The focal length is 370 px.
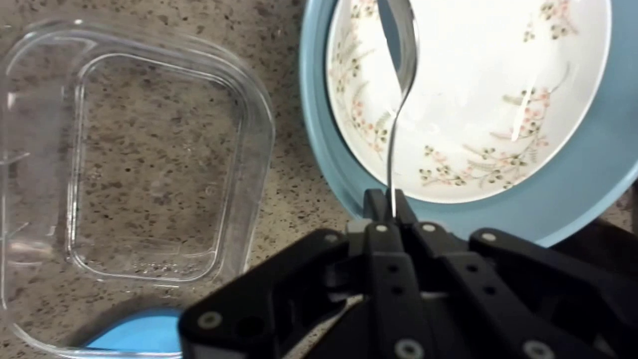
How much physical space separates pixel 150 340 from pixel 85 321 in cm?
5.0

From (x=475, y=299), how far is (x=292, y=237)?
8.30 inches

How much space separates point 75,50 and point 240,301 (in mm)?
206

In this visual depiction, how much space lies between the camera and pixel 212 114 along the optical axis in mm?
244

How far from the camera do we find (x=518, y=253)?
0.112 meters

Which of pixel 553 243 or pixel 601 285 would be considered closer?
pixel 601 285

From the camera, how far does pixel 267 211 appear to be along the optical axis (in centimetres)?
27.6

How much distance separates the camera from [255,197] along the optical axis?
271 millimetres

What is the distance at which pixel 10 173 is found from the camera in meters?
0.229

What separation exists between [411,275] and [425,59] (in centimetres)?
18.3

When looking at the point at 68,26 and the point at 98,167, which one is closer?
the point at 68,26

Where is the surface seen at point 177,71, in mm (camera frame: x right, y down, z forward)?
(-91, -69, 231)

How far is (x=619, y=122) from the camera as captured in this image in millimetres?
224

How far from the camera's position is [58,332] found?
10.70 inches

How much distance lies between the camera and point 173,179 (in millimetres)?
252

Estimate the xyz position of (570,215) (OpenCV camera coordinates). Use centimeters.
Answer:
(15.1, 2.1, 22.1)

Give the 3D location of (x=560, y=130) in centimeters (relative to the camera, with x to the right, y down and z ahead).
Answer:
(16.2, -3.4, 24.7)

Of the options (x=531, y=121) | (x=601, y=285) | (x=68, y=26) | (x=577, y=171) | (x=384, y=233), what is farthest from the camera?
(x=531, y=121)

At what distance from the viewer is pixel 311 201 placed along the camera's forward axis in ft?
0.924

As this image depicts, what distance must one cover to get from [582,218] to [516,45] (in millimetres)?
118

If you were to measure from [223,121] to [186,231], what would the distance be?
8.6 cm

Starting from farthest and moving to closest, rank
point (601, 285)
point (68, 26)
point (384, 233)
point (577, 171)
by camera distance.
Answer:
point (577, 171), point (68, 26), point (384, 233), point (601, 285)

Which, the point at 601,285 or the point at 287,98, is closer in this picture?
the point at 601,285
